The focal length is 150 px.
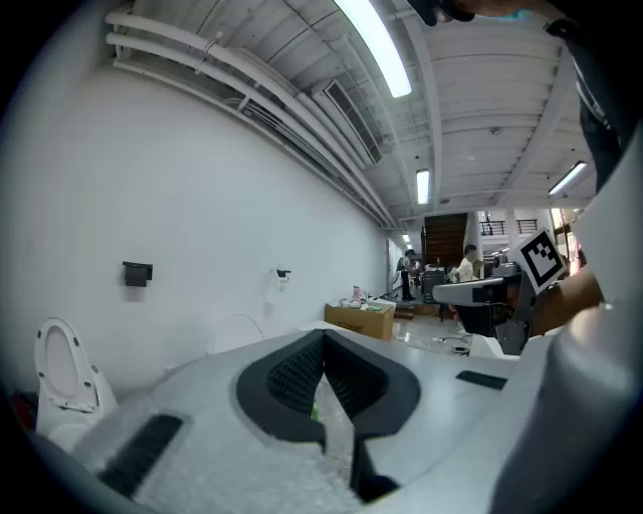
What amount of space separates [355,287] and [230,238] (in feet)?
6.061

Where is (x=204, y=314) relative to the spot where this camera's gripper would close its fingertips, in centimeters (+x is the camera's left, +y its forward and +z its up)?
(87.6, 80.6, -38.9)

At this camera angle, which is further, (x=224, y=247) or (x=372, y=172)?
(x=372, y=172)

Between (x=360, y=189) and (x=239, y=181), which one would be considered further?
(x=360, y=189)

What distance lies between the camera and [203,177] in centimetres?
93.3

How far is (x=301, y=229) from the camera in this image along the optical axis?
182.0 cm

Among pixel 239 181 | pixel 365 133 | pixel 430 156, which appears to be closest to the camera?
pixel 239 181

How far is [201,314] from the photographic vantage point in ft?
2.947

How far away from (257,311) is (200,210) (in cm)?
98.0

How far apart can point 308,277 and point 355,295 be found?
0.872 m

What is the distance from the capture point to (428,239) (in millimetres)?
4324

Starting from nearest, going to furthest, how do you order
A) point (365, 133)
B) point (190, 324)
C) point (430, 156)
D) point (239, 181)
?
1. point (190, 324)
2. point (239, 181)
3. point (365, 133)
4. point (430, 156)

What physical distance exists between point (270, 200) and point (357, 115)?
4.392 ft

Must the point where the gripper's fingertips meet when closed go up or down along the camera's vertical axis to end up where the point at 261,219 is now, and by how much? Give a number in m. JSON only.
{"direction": "up", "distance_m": 0.398}

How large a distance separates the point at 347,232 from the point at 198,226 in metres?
2.350

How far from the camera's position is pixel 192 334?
81.9cm

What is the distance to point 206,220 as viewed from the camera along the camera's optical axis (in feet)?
3.193

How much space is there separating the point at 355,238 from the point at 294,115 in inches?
92.68

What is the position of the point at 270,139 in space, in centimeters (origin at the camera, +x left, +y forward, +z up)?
(58.9, 145.3, 134.8)

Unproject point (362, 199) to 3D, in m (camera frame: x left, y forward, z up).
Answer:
(-0.931, 3.302, 1.289)

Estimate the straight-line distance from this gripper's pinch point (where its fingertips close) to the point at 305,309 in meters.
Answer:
1.806

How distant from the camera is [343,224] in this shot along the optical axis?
105.90 inches

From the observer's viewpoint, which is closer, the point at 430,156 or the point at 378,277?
the point at 430,156

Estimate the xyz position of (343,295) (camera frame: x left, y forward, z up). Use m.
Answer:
(-0.370, 2.555, -0.703)

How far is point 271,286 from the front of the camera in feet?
4.447

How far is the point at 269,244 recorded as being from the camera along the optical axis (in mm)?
1441

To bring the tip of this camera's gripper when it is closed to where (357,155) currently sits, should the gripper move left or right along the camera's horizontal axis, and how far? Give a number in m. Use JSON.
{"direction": "right", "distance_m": 0.494}
